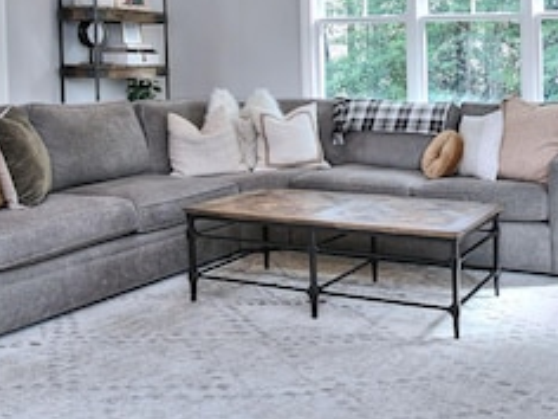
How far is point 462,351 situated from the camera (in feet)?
9.92

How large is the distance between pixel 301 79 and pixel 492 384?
416 cm

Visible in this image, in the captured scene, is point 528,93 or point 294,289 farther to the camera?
point 528,93

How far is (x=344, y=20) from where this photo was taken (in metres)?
6.34

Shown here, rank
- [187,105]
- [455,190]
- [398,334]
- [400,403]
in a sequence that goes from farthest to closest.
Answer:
[187,105] → [455,190] → [398,334] → [400,403]

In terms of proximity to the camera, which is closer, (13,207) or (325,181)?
(13,207)

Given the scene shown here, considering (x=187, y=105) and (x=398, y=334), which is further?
(x=187, y=105)

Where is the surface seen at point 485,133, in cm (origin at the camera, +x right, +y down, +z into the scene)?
(110, -40, 435)

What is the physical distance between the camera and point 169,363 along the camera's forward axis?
10.0ft

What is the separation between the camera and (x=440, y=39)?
19.6 feet

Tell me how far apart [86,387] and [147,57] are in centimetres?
422

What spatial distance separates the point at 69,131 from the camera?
14.7ft

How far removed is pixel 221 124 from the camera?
16.4 ft

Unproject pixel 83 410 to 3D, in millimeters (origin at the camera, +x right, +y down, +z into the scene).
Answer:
(-575, 602, 2710)

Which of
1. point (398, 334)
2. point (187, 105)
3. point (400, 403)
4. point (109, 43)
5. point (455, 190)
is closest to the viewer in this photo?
point (400, 403)

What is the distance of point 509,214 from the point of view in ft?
13.2

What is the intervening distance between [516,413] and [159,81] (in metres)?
5.13

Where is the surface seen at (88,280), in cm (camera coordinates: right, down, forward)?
(-79, 29, 374)

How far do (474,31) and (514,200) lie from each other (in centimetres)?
220

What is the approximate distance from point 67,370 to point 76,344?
0.27 metres

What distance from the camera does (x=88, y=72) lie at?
6165 millimetres

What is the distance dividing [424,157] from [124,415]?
246cm

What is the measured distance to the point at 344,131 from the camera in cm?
521
